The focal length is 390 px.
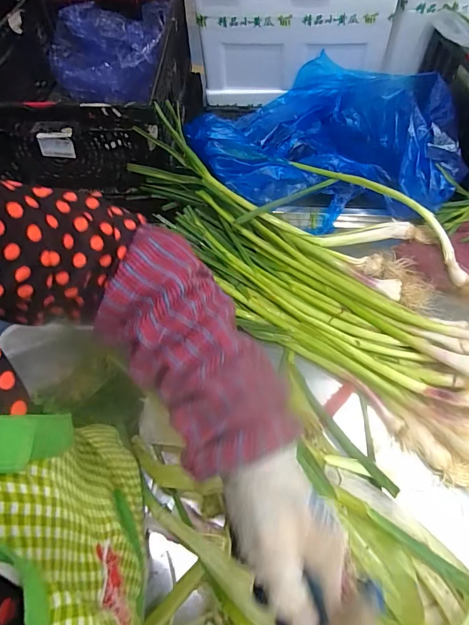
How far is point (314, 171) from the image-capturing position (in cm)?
72.5

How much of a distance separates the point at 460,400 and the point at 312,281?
26.7 centimetres

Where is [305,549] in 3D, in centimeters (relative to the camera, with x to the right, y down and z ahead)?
(5.0, 14.9, 29.6)

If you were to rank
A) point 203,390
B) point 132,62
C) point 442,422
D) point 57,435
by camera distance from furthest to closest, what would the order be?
point 132,62
point 442,422
point 203,390
point 57,435

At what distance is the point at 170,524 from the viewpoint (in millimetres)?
482

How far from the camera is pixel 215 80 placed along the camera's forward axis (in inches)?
38.19

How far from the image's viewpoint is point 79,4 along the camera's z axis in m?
0.893

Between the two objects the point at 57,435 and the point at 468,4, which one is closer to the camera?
the point at 57,435

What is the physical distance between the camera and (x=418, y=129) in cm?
64.4

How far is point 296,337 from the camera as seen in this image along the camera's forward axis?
2.021 ft

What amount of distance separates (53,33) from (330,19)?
760mm

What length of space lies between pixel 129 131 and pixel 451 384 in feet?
2.146

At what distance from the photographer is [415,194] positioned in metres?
0.671

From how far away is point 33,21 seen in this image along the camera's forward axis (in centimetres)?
97.3

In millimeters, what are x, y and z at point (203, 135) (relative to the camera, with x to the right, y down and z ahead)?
(-57, -330, 664)

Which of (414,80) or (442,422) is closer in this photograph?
(442,422)

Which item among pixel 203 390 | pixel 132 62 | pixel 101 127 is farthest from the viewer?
pixel 132 62

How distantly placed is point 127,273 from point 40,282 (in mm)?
61

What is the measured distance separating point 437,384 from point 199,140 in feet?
1.817

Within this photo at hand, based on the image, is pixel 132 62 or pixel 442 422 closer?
pixel 442 422

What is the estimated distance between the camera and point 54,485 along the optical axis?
25.9cm

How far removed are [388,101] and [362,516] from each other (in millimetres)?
659

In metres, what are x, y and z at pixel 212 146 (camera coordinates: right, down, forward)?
(-0.041, -0.314, 0.677)
